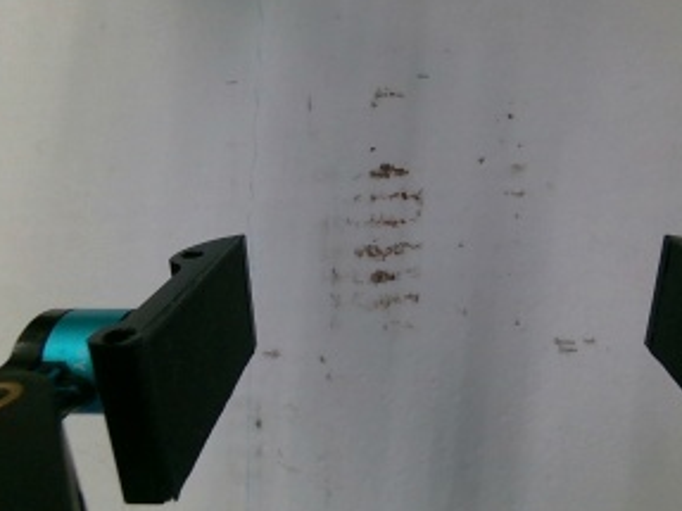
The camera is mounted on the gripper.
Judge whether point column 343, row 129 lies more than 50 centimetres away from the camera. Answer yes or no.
no
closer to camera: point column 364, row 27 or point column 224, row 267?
point column 224, row 267
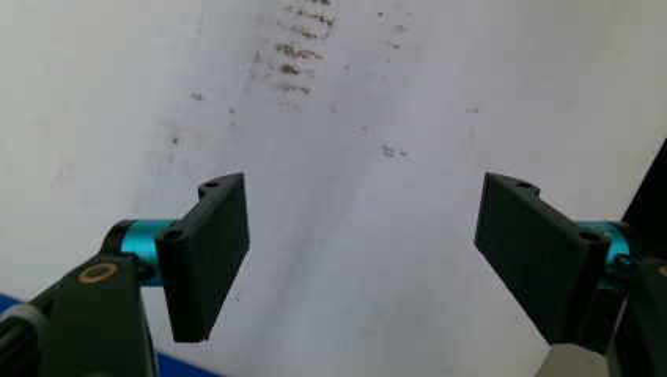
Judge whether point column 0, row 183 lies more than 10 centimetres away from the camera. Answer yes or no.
yes
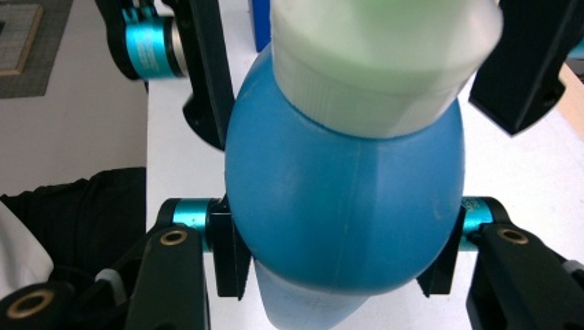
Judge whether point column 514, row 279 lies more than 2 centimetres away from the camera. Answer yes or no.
yes
